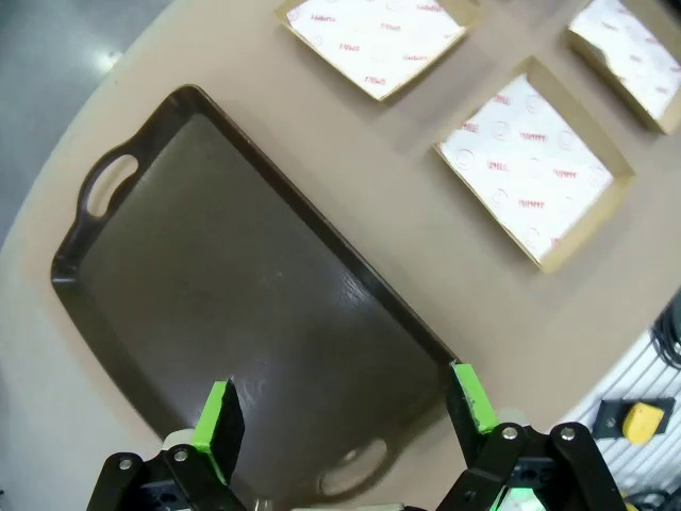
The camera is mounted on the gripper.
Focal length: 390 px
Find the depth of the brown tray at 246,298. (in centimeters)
34.8 centimeters.

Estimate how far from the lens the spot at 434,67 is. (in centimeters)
31.7 centimeters.

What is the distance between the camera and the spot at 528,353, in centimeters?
31.3 centimeters.

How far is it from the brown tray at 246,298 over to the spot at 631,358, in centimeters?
52.1 centimeters.

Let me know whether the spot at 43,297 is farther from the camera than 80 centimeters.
No.

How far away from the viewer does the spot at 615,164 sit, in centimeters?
28.9 centimeters.

